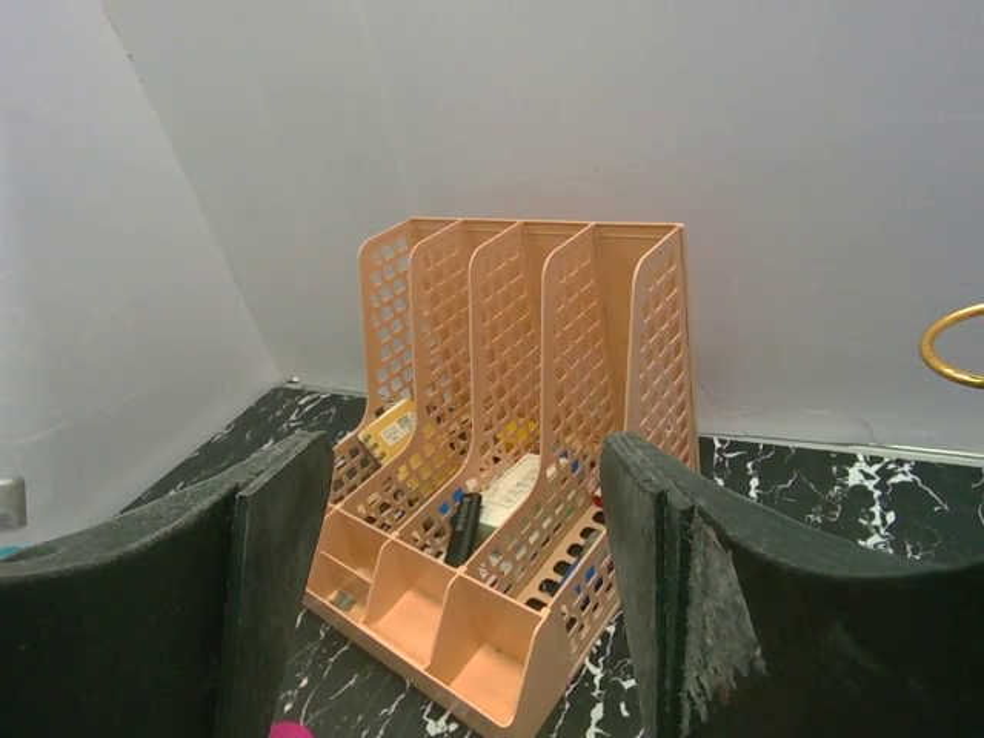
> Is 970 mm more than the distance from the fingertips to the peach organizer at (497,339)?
yep
